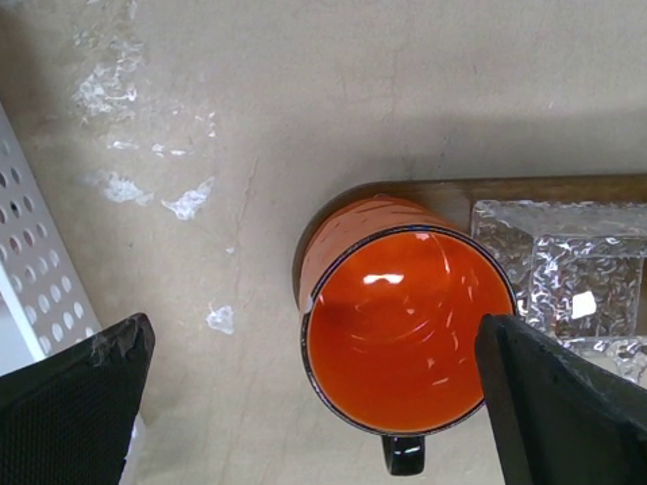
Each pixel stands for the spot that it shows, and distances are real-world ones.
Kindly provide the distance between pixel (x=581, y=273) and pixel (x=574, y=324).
About 2.2 cm
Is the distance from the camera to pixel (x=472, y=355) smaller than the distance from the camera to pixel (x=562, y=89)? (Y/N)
Y
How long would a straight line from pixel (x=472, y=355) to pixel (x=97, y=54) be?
About 23.9 cm
